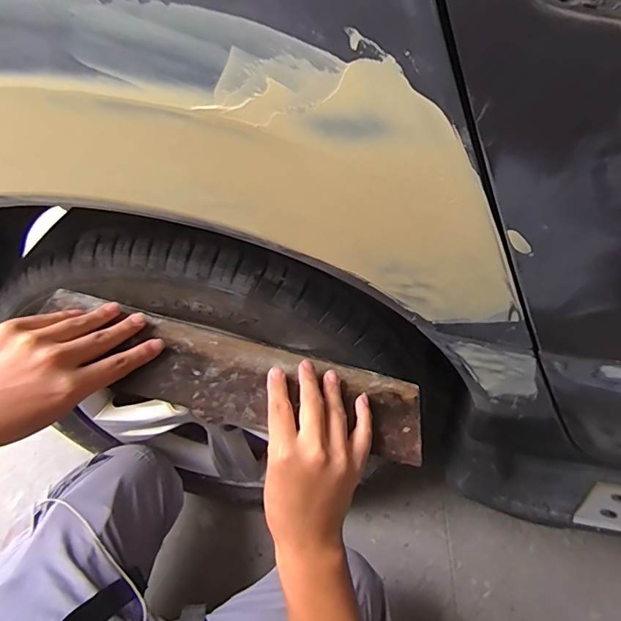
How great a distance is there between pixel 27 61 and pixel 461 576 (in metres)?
1.036

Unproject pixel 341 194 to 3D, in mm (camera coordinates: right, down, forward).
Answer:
(24, -88, 346)

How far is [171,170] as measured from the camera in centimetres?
34.8

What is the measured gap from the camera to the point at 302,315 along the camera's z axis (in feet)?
1.715

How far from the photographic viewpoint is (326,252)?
1.259 feet

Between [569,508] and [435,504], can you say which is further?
[435,504]

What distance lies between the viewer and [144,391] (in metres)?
0.393

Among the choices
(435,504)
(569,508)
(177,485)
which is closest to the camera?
(569,508)

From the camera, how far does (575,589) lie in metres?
0.899

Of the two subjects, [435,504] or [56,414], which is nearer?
[56,414]

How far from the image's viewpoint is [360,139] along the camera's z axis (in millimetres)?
311

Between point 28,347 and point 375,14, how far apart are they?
0.327m

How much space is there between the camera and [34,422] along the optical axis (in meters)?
0.348

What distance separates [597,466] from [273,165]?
725 mm

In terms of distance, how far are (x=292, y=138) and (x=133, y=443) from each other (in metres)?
0.688

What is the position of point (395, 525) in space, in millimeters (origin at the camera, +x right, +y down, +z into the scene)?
(178, 448, 951)

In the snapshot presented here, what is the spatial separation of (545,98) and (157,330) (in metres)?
0.360

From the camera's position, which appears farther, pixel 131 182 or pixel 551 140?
pixel 131 182

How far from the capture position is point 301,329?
20.89 inches

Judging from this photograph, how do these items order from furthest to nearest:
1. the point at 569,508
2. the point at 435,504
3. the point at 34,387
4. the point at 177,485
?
the point at 435,504, the point at 177,485, the point at 569,508, the point at 34,387

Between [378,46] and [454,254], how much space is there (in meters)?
0.162

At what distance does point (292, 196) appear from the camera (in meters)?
0.353

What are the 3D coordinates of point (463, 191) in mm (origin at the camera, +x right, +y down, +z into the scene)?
(109, -85, 326)
